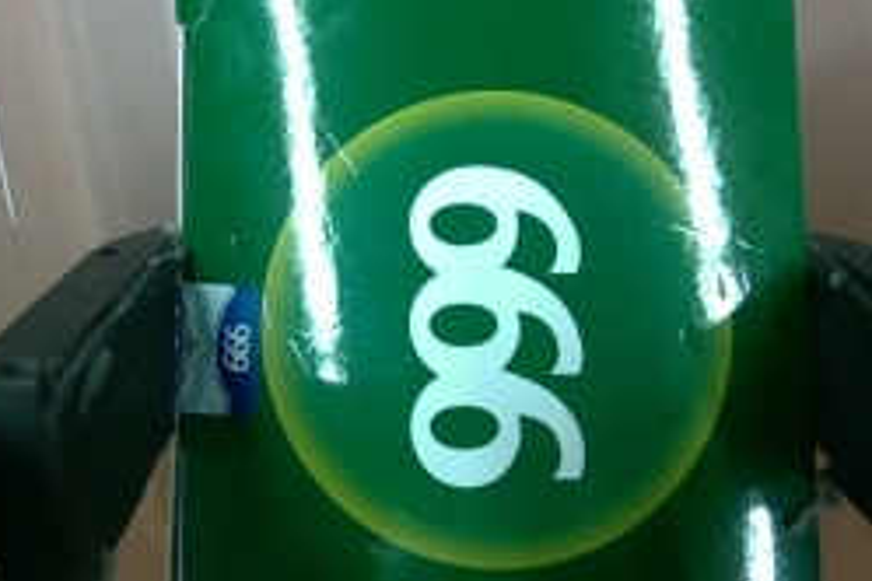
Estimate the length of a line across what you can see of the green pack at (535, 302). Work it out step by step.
Actual size ~ 7.2 cm
Opposite edges: (183, 302), (800, 302)
Apparent size = 800 - 183 = 617 px
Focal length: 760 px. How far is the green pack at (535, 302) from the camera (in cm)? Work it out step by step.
Depth = focal length * actual size / apparent size = 760 * 7.2 / 617 = 8.9 cm
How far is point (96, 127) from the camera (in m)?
0.187
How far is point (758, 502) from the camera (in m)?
0.085
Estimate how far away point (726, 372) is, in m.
0.086
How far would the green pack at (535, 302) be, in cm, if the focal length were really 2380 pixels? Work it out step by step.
Depth = focal length * actual size / apparent size = 2380 * 7.2 / 617 = 27.8 cm
